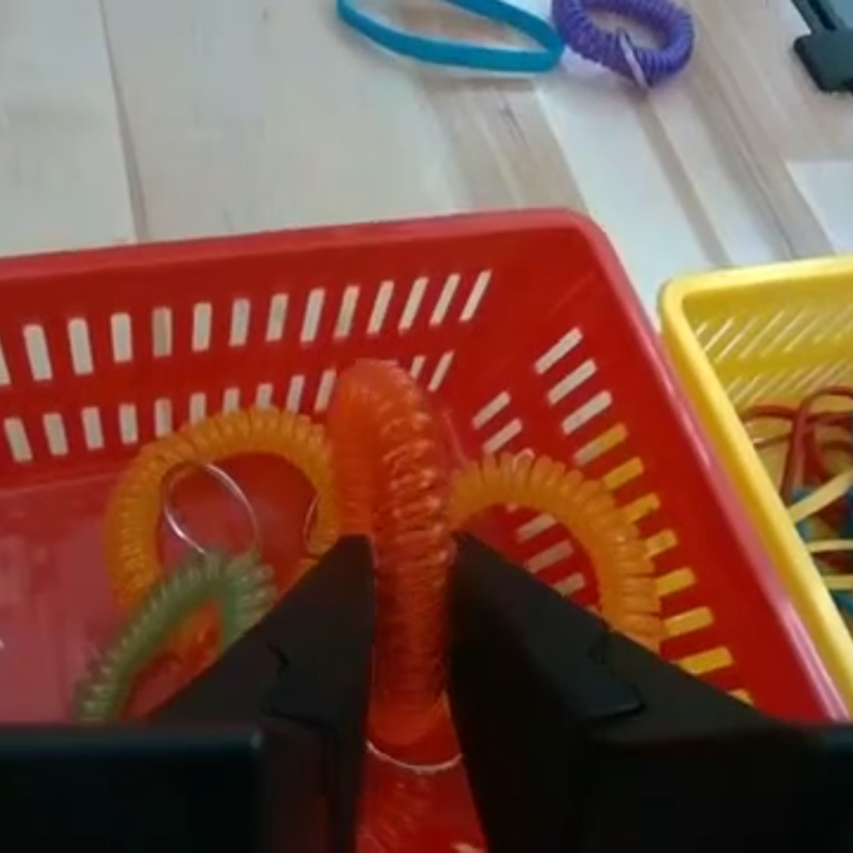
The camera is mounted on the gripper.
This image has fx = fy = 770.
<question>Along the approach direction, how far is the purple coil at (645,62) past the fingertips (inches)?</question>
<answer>7.5 inches.</answer>
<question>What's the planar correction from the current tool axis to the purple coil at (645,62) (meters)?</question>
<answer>Right: 0.093 meters, up: 0.086 meters.</answer>
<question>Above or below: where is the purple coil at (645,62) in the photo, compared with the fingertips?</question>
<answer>Above.</answer>
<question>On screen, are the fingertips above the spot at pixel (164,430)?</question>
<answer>No.</answer>
